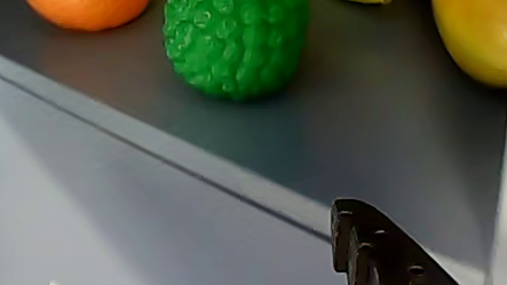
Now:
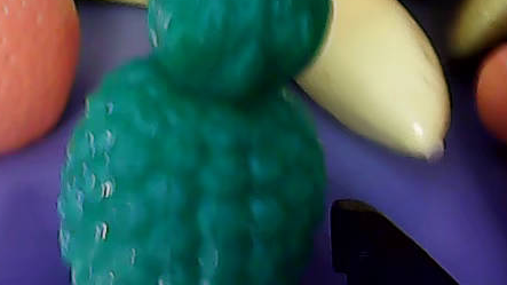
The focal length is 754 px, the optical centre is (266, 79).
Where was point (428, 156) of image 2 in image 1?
[382, 0]
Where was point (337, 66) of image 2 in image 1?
out of view
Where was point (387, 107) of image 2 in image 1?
out of view
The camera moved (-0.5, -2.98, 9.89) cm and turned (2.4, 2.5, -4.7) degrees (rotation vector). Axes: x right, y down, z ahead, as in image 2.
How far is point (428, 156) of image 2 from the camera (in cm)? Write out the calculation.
Same point in image 1: (382, 0)
Lens distortion: small
Corrected for the turn = (382, 0) rotated by (-2.4, -2.5, 4.7) degrees = (353, 40)
Shift in y = 40 - 156 = -116 px
Pixels from centre = 40 - 79 = -39 px
Depth = (focal length * move down - pixels from centre * move ahead) / shift = (754 * (-2.98) - (-39) * 9.89) / (-116) = (-2246.92 - (-385.71)) / (-116) = -1861.21 / (-116) = 16.0 cm
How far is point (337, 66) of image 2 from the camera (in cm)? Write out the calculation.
Same point in image 1: out of view, so can't triangulate
Depth by eye ~ 17.6 cm
